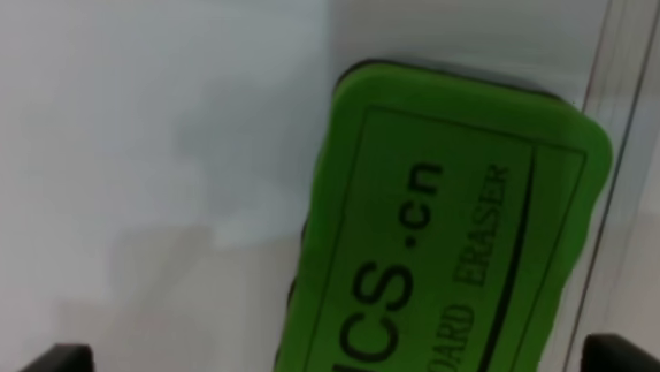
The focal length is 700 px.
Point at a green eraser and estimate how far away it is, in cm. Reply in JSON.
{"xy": [457, 187], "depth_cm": 14.6}
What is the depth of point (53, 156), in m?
0.172
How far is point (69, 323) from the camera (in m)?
0.188
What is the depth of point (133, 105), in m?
0.167
